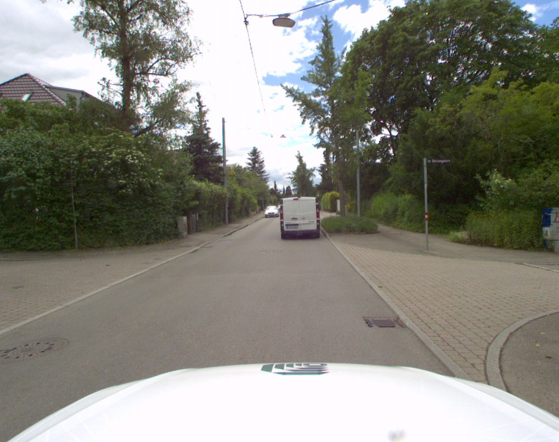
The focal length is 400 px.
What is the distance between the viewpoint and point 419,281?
8431 mm

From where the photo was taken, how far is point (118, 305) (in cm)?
690

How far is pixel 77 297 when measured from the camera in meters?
7.79

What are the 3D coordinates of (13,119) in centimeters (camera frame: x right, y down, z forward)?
(-1061, -403, 1630)

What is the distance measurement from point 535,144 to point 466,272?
15929mm

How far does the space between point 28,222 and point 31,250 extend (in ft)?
3.31

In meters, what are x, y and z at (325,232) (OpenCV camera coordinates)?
(2.31, 0.56, 19.96)

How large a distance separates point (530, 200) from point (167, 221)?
15030 mm

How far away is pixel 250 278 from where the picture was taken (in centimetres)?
885

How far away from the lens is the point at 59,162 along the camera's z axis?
577 inches

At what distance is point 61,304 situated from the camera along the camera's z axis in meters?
7.03

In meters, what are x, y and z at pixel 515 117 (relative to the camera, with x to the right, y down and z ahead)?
(12.67, -5.46, 21.14)

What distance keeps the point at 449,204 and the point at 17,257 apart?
18541mm

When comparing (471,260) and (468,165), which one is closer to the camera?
(471,260)

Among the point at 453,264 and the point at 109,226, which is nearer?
the point at 453,264

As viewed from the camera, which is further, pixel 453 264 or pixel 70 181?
pixel 70 181

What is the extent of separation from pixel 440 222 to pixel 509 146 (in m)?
6.00

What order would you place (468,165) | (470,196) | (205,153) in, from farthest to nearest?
(205,153)
(470,196)
(468,165)

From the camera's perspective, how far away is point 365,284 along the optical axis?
8.04 metres

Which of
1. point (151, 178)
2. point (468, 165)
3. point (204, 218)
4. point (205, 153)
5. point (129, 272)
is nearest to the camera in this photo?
point (129, 272)

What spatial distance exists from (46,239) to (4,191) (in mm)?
2083

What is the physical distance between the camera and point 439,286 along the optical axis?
26.1 ft

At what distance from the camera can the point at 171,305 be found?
661cm
